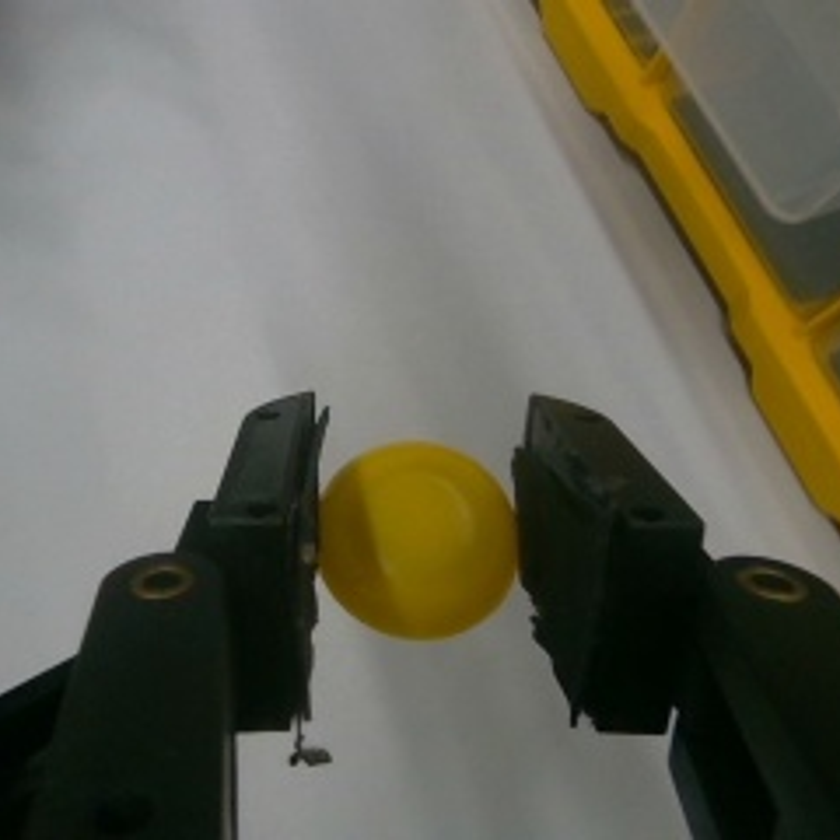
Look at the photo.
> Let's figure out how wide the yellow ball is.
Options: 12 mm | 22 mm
22 mm
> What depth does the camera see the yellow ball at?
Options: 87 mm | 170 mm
87 mm
